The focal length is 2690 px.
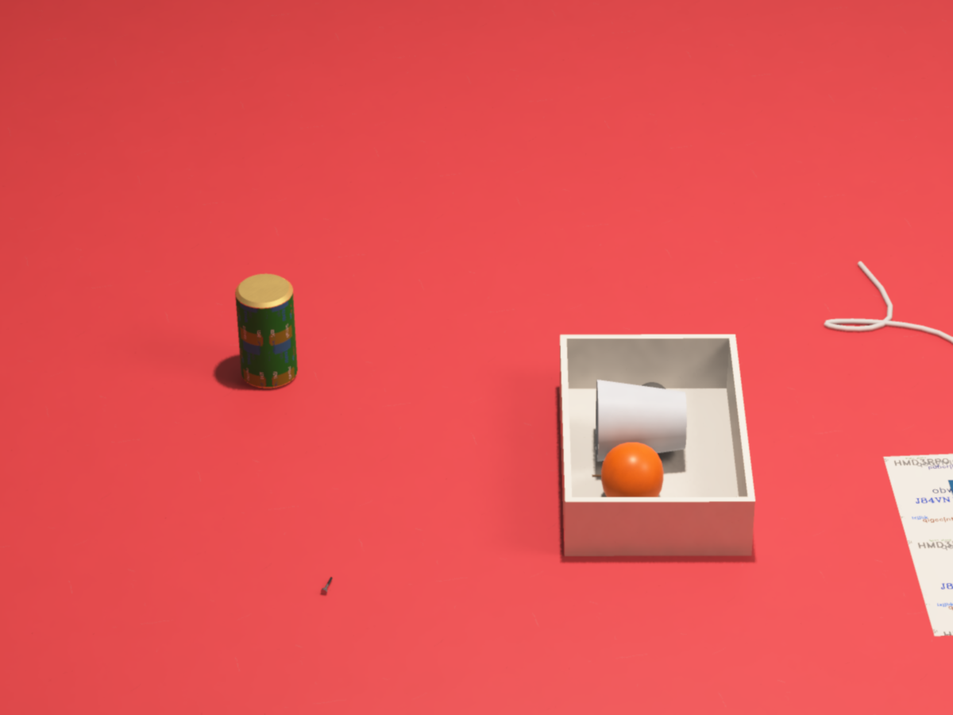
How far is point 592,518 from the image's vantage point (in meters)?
2.846

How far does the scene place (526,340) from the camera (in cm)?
319.4

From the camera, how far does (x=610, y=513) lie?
2842 millimetres

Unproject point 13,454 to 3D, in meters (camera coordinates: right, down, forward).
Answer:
(-0.521, 0.109, 3.027)

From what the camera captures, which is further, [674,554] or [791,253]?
[791,253]

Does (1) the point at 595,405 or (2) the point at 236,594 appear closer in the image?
(2) the point at 236,594

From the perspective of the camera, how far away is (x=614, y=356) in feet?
10.116

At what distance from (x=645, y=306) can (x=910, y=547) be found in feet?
1.713

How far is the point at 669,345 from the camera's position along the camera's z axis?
3074 mm

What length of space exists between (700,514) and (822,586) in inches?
5.84

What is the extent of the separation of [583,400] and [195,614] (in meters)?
0.551

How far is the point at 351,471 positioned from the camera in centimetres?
299.7

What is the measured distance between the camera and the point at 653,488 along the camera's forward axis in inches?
114.07

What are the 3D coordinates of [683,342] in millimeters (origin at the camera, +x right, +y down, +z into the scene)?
(236, -18, 3071)

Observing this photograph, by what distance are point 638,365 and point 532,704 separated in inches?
21.14

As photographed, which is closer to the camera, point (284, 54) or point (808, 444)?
point (808, 444)

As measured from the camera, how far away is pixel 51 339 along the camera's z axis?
10.510 feet
